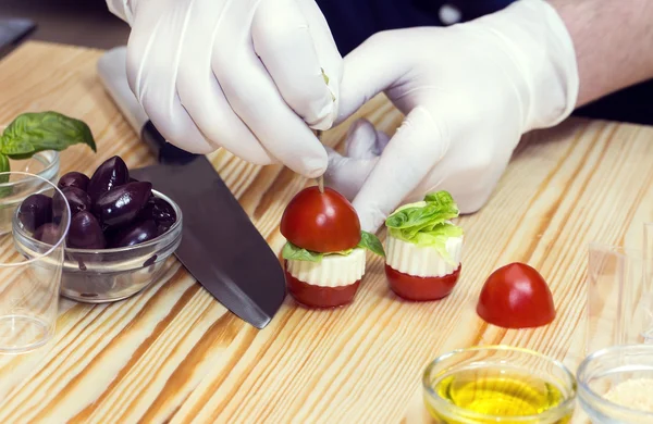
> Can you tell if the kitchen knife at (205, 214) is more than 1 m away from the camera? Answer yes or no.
no
